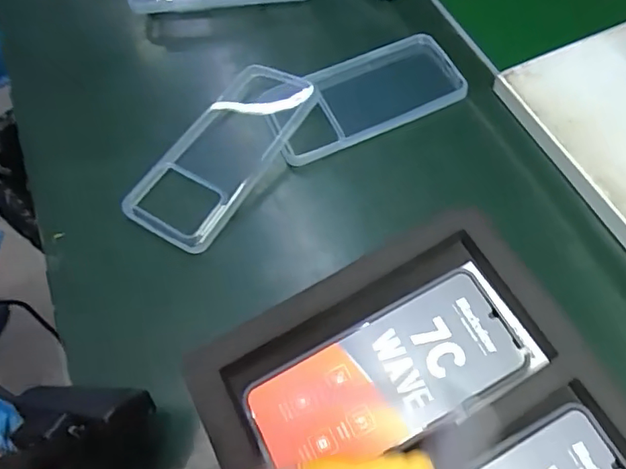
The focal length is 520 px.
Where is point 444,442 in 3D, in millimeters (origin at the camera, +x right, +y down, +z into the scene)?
(76, 119, 291)

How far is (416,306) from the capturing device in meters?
0.33

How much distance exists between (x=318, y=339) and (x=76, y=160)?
0.870 ft

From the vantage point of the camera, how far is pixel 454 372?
1.008 ft

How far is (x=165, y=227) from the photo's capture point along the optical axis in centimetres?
40.6

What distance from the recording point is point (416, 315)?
1.076ft

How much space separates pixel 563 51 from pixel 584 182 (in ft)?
0.43

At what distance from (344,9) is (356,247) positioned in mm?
263

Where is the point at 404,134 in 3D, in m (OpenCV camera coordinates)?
(0.078, -0.084, 0.425)

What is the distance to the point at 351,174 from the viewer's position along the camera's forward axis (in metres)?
0.41

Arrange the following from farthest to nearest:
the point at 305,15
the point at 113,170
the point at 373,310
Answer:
the point at 305,15 > the point at 113,170 > the point at 373,310

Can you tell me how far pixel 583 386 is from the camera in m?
0.28

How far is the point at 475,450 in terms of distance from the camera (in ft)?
0.94

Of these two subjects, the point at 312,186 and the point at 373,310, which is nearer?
the point at 373,310

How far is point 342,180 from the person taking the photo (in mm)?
412

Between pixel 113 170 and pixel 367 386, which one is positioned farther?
pixel 113 170

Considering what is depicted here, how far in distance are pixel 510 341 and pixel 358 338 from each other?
0.10m

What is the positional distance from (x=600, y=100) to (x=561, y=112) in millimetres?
33

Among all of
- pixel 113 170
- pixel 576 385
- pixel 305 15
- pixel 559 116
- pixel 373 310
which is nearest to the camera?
pixel 576 385

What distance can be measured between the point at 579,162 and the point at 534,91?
7.4 cm

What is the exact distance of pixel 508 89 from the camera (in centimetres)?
40.3

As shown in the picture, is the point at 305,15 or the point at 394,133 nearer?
the point at 394,133

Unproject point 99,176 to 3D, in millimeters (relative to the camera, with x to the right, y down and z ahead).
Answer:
(-167, -47, 446)
